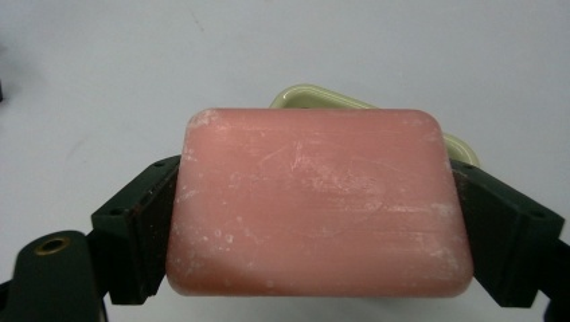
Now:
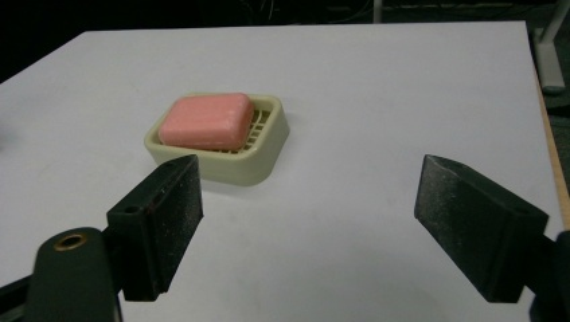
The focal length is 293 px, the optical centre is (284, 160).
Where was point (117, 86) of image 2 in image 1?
[172, 15]
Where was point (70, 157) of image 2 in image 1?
[111, 136]
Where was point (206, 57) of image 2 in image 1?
out of view
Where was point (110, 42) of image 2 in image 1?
out of view
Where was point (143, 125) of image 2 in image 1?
[214, 105]
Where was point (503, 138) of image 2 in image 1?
out of view
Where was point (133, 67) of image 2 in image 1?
out of view
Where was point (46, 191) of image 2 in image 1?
[81, 191]
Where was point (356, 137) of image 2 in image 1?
out of view
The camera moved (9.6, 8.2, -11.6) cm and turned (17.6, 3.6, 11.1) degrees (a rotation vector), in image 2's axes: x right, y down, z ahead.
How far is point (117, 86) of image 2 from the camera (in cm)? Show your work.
Same point in image 1: (172, 15)
Lens distortion: small
Corrected for the turn = (172, 15) rotated by (-17.6, -3.6, -11.1) degrees = (145, 136)
Disparity in y = 136 − 86 = 50 px
Pixels from centre = 136 − 160 = -24 px
Depth = (focal length × move down − pixels from centre × move ahead) ÷ disparity = (293 × 8.2 − (-24) × (-11.6)) ÷ 50 = (2402.6 − 278.4) ÷ 50 = 2124.2 ÷ 50 = 42.5 cm
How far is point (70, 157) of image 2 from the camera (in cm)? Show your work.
Same point in image 1: (111, 136)
Lens distortion: small
Corrected for the turn = (111, 136) rotated by (-17.6, -3.6, -11.1) degrees = (85, 267)
Disparity in y = 267 − 157 = 110 px
Pixels from centre = 267 − 160 = 107 px
Depth = (focal length × move down − pixels from centre × move ahead) ÷ disparity = (293 × 8.2 − 107 × (-11.6)) ÷ 110 = (2402.6 − (-1241.2)) ÷ 110 = 3643.8 ÷ 110 = 33.1 cm
